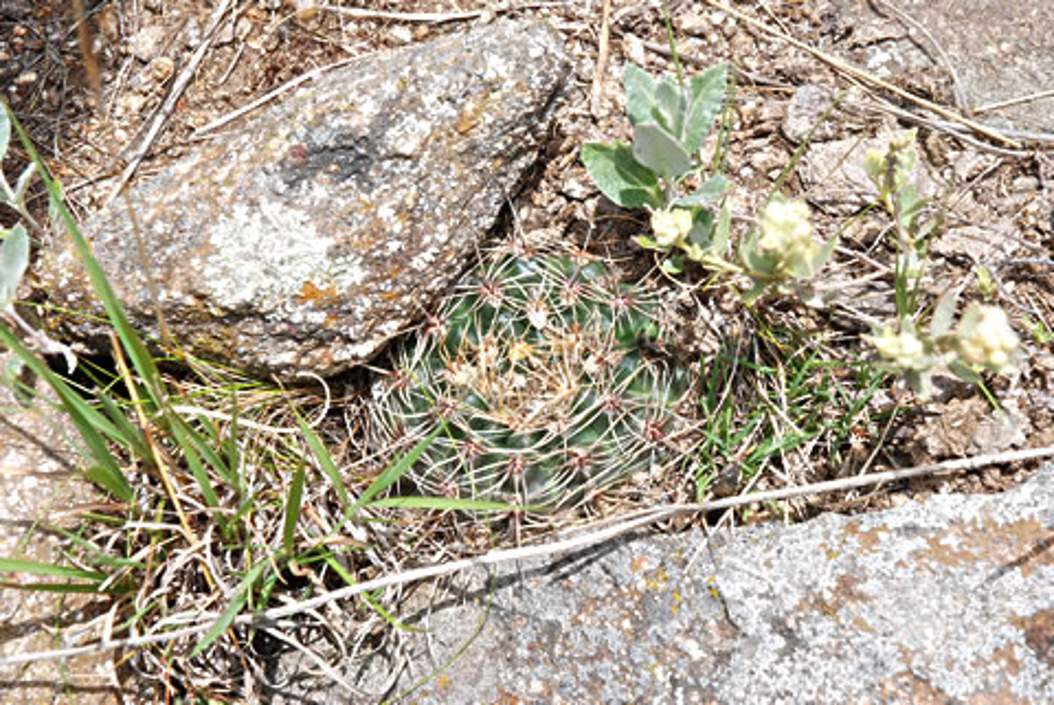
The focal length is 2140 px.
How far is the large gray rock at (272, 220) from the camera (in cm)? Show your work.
Edges: (56, 336), (565, 43)
Actual size: about 20.8 cm
Size in pixels = sqrt((565 - 56)^2 + (336 - 43)^2) = 587 px
Depth = focal length * actual size / size in pixels = 2140 * 20.8 / 587 = 75.8 cm
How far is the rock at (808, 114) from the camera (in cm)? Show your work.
Edges: (814, 83), (815, 141)
Actual size: about 2.2 cm
Size in pixels = sqrt((815 - 814)^2 + (141 - 83)^2) = 58 px
Depth = focal length * actual size / size in pixels = 2140 * 2.2 / 58 = 81.2 cm
